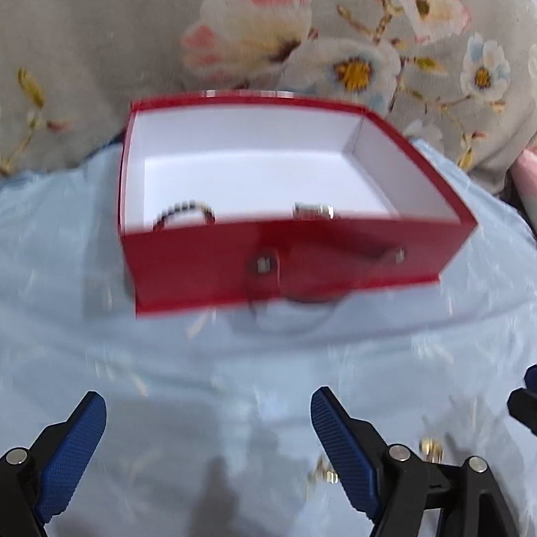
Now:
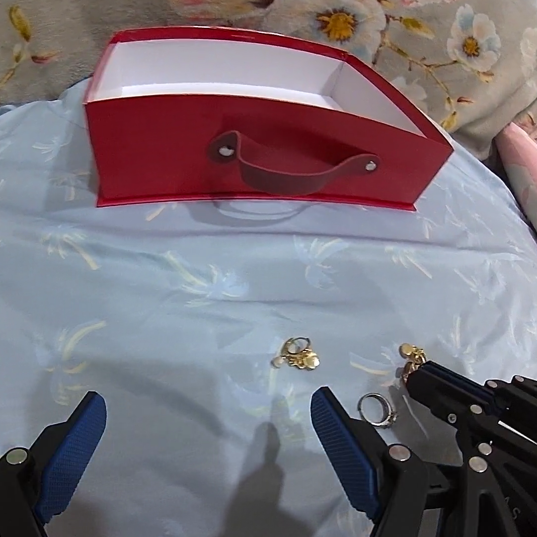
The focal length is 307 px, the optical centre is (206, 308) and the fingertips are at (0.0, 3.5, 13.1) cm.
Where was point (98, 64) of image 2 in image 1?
[119, 138]
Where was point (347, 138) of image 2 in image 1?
[378, 236]
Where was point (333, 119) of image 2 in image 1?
[364, 225]
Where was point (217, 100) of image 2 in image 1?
[255, 225]
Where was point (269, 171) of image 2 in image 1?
[305, 285]
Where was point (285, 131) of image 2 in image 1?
[320, 242]
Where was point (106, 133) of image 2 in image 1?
[143, 256]
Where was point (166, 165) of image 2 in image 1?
[204, 280]
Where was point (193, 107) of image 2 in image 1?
[231, 231]
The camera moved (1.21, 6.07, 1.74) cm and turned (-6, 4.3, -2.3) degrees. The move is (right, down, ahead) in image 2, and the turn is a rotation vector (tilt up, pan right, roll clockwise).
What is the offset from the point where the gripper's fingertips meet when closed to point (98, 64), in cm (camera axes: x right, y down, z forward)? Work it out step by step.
Match in image 1: (119, 138)
Lens distortion: too large to triangulate
Depth ≈ 18.8 cm
Right of the camera ≈ -9.3 cm
Down from the camera ≈ -20.9 cm
From the fingertips = (right, down, depth) - fingertips = (-9.3, -20.9, 18.8) - (0.0, 3.5, 13.1) = (-9.3, -24.4, 5.7) cm
If I closed now, would that point be between the fingertips? no
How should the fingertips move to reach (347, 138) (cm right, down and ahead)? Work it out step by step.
Match in image 1: (378, 236)
Lens distortion: too large to triangulate
Depth ≈ 19.3 cm
Right of the camera ≈ 11.0 cm
Down from the camera ≈ -13.1 cm
From the fingertips = (right, down, depth) - fingertips = (11.0, -13.1, 19.3) - (0.0, 3.5, 13.1) = (11.0, -16.6, 6.2) cm
If I closed now, would that point be between the fingertips? no
